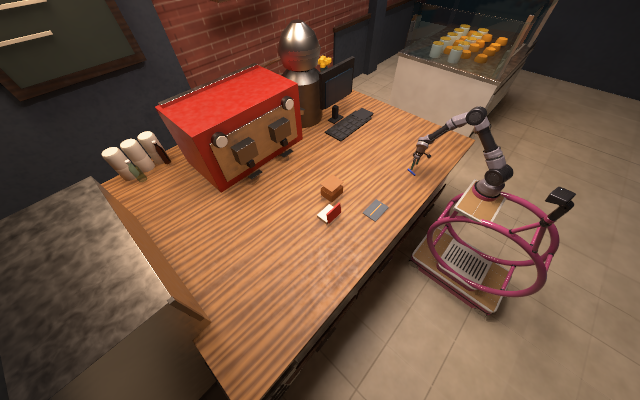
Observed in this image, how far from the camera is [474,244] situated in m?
2.648

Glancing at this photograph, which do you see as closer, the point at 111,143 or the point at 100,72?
the point at 100,72

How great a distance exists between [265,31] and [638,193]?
17.036 ft

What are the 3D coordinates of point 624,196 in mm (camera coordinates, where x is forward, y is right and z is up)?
(3016, 3810, 44)

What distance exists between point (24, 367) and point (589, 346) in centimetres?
362.0

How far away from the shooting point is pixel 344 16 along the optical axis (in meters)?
4.030

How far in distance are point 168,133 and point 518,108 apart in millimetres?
5573

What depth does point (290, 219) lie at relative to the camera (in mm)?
1819

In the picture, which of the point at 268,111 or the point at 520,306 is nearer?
the point at 268,111

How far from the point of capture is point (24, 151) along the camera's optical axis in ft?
6.902

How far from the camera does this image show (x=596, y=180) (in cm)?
318.9

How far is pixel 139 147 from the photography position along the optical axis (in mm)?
2029

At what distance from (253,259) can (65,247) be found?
93.7cm

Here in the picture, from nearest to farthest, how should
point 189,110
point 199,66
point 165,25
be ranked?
point 189,110, point 165,25, point 199,66

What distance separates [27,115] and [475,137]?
5.204 metres

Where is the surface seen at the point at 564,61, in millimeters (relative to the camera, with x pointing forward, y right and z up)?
(4688, 4755, 2694)

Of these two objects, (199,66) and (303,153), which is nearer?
(303,153)

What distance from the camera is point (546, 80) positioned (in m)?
4.867

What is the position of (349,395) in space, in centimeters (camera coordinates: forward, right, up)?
(187.2, 22.9, -151.8)

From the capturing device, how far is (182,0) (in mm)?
2378

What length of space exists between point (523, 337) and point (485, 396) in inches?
24.93

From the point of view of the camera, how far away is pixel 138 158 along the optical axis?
6.727 ft

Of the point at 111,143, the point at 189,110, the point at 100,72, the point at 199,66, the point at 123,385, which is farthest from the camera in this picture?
the point at 199,66
